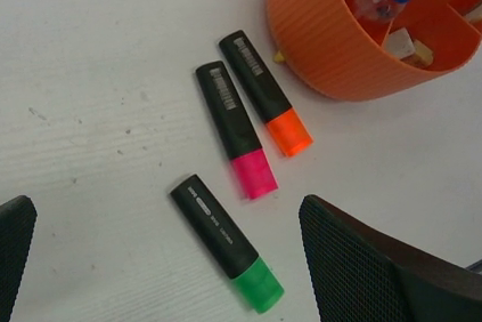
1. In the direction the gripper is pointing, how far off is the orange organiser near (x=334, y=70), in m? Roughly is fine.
0.18 metres forward.
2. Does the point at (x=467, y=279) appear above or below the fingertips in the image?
In the image, the point at (x=467, y=279) is below the fingertips.
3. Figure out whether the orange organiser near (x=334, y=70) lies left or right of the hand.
I'm going with right.
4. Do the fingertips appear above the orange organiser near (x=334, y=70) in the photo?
No.
